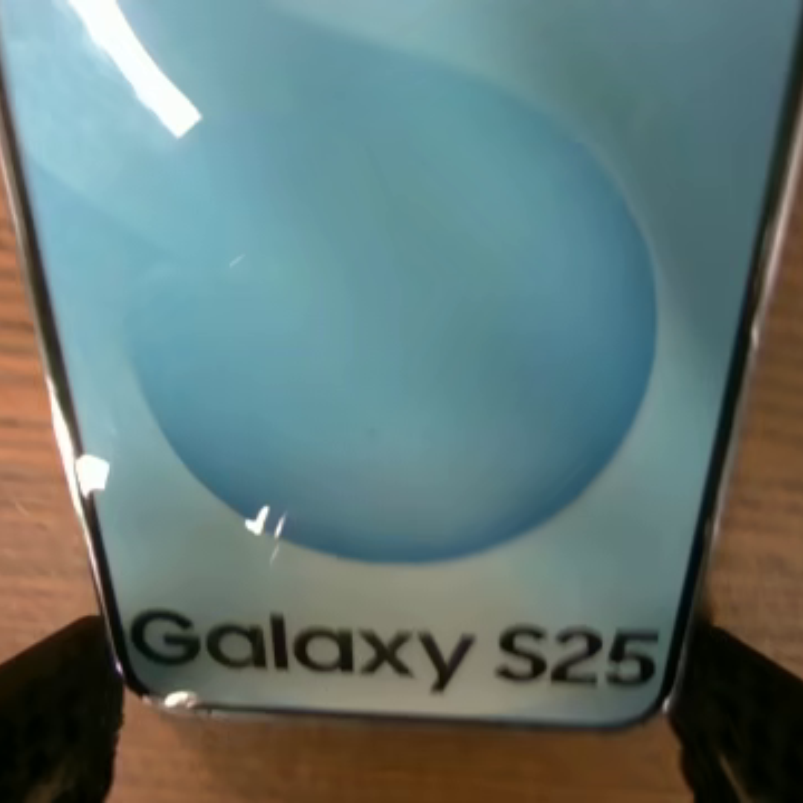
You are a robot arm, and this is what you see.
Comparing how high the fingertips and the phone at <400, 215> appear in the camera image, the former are lower.
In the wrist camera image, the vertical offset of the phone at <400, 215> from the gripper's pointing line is 5.9 cm up.
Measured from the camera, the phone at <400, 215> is 6.6 cm away.
